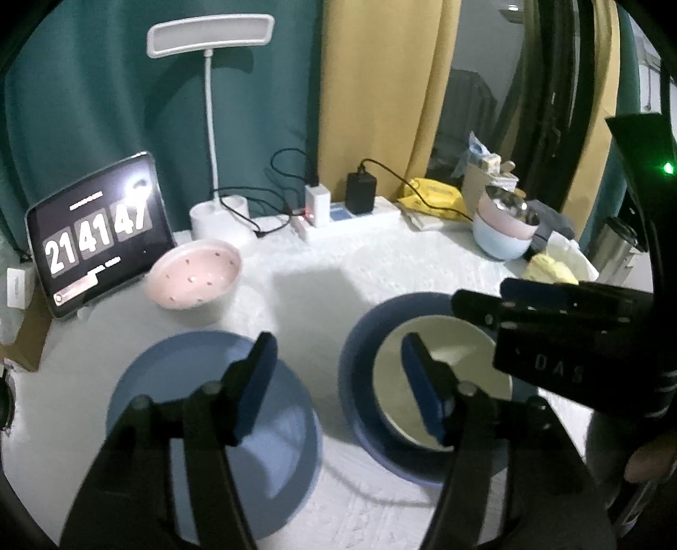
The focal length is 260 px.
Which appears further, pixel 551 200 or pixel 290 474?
pixel 551 200

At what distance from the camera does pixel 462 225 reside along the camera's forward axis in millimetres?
466

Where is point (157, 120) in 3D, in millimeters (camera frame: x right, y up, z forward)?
(-274, 234, 275)

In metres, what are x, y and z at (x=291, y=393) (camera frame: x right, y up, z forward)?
(-0.038, -0.102, 0.202)

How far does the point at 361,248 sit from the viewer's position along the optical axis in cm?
41.3

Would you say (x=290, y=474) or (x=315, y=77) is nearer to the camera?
(x=290, y=474)

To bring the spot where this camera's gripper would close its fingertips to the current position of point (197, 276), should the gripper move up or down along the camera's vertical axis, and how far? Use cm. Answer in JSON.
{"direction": "up", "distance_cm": 3.0}

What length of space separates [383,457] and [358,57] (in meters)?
0.459

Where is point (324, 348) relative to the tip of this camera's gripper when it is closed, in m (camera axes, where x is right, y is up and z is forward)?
(-0.013, -0.047, 0.142)

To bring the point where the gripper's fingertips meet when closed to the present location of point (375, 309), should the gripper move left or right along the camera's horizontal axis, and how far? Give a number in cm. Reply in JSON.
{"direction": "right", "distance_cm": 3.2}

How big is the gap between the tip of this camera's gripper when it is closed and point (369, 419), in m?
0.079

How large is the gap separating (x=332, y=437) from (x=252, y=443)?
0.234 ft

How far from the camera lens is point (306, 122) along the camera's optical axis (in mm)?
396

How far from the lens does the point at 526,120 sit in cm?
79.4

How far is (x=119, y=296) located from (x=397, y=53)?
0.558 meters

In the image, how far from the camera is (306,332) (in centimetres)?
28.7

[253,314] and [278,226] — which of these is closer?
[253,314]

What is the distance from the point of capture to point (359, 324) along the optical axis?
0.198 metres

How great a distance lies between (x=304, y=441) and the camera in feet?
0.566

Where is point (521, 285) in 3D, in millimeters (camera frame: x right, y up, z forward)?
(133, -9, 152)

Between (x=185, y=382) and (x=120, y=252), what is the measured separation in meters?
0.230

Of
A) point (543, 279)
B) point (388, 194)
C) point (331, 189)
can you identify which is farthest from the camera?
point (388, 194)

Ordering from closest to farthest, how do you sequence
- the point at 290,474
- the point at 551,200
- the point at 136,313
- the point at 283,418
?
the point at 290,474 → the point at 283,418 → the point at 136,313 → the point at 551,200

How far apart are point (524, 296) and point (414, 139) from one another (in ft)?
1.262

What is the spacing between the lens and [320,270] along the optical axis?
36.8cm

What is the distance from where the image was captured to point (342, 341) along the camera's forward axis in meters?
0.281

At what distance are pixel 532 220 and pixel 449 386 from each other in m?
0.432
